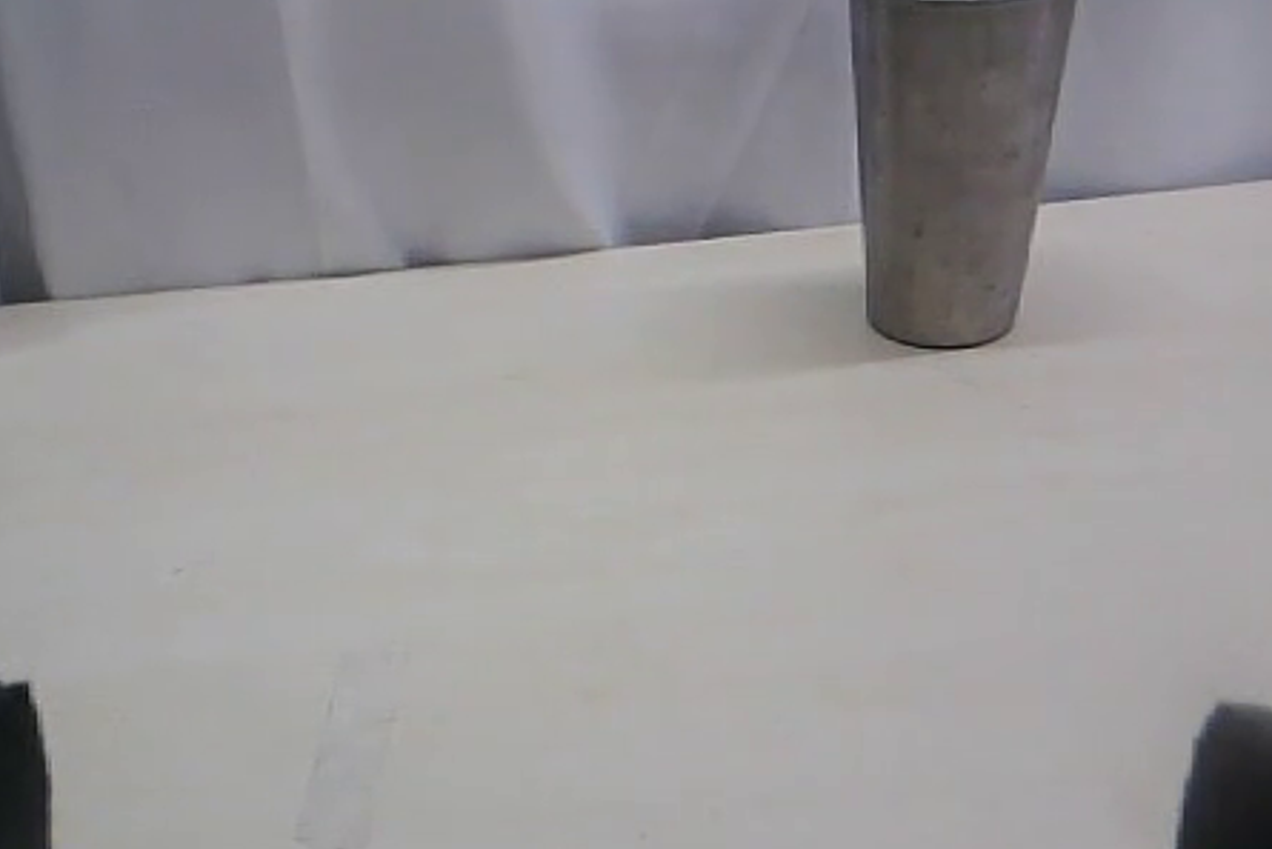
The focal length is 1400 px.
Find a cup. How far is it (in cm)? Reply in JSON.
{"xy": [967, 132], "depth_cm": 50.9}
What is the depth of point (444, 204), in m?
0.658
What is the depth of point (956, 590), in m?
0.429
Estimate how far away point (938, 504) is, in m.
0.471
